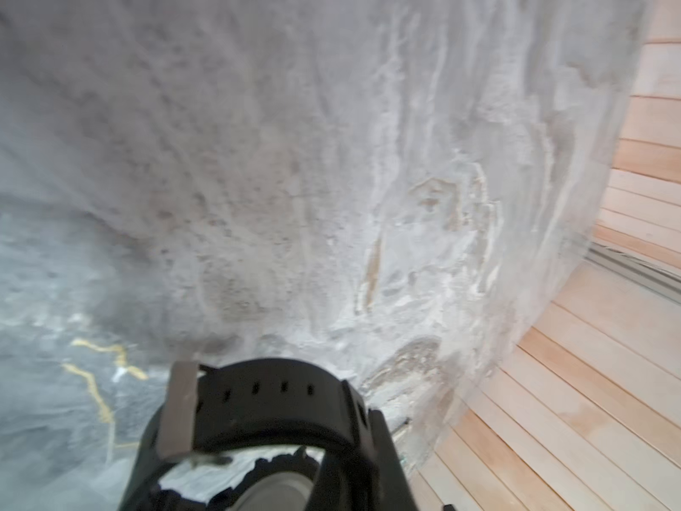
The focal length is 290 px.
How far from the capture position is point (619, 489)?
478 millimetres

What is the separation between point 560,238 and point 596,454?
0.458 meters

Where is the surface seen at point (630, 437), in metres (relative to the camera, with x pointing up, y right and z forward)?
(-0.317, 0.541, 0.489)

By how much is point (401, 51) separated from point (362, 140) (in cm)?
3.1

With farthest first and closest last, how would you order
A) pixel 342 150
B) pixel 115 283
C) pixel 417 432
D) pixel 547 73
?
pixel 417 432 → pixel 547 73 → pixel 342 150 → pixel 115 283

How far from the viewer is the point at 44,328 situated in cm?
8.3

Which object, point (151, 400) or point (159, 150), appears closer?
point (159, 150)

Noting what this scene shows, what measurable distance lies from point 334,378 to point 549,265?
435mm

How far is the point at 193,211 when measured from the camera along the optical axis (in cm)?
9.0

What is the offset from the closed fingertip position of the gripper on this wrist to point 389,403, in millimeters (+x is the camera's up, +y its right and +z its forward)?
(-83, 42, 180)

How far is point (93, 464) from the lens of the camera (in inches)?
4.46

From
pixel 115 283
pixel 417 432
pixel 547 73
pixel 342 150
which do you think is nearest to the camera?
pixel 115 283

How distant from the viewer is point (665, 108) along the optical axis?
0.946 ft

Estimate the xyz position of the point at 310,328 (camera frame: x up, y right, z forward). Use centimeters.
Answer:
(-3.5, -1.5, 14.8)

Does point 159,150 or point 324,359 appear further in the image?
point 324,359

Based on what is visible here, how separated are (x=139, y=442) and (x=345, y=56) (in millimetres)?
157

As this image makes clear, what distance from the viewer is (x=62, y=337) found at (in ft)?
0.283

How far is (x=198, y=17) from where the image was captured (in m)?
0.070

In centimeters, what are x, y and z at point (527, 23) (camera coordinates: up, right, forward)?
(10.2, 8.8, 13.1)

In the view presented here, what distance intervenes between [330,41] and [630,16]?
9.33 inches

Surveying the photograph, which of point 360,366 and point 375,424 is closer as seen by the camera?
point 375,424

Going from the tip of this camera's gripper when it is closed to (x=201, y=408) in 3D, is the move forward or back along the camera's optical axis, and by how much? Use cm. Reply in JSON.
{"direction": "back", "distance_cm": 2.6}

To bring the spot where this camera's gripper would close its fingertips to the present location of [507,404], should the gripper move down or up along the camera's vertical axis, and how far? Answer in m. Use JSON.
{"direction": "down", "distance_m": 0.262}

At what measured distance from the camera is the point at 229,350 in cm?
12.4

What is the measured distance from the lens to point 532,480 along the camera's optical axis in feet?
1.813

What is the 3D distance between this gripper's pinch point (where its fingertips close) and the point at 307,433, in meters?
0.033
